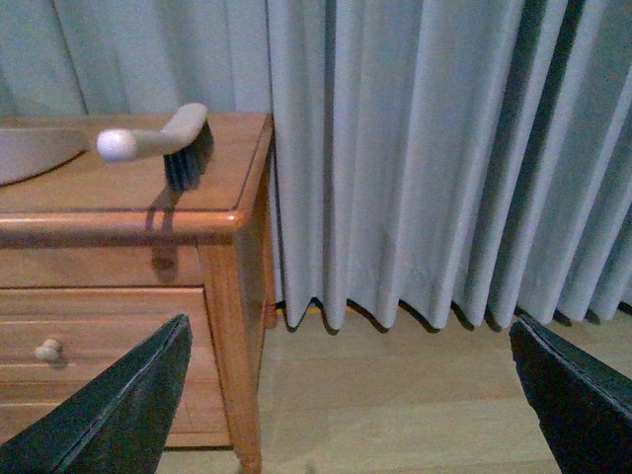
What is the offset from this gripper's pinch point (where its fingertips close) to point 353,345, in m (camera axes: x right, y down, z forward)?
(0.086, 0.240, 0.899)

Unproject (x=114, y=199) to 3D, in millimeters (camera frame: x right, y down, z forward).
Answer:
(-207, -43, 401)

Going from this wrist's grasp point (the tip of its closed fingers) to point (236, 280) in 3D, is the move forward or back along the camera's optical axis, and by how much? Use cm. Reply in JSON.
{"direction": "forward", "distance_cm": 32.0}

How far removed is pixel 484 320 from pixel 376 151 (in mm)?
595

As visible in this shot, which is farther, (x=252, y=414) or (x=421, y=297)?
(x=421, y=297)

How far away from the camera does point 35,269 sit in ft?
1.35

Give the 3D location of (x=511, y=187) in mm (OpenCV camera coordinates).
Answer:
(372, -104, 747)

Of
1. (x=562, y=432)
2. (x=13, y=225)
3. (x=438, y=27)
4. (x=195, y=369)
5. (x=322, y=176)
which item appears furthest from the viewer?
(x=322, y=176)

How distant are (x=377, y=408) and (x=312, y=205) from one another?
450 mm

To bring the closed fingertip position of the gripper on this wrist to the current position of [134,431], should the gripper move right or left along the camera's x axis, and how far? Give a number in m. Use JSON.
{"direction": "left", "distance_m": 0.043}

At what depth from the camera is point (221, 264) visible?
40.8cm

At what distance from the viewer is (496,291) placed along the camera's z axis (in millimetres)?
920

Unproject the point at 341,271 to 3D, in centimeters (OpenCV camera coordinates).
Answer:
(5.4, 6.4, 85.7)

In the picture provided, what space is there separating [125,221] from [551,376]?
0.37m

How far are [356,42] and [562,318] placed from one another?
89.9 centimetres

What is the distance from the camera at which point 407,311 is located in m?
1.10

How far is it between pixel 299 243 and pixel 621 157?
639 millimetres

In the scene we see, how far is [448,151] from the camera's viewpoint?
0.75 m

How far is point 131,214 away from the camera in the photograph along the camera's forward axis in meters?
0.38

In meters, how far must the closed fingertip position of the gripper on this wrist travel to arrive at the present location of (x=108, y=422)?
0.06

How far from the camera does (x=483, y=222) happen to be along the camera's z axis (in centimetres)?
81.5

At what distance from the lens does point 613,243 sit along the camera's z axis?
2.798 feet

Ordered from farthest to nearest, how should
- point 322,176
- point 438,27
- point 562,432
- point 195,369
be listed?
point 322,176 → point 438,27 → point 195,369 → point 562,432

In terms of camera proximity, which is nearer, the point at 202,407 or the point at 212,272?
the point at 212,272

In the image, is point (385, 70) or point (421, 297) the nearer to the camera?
point (385, 70)

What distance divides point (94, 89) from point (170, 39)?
0.17 metres

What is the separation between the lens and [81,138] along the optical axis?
1.804ft
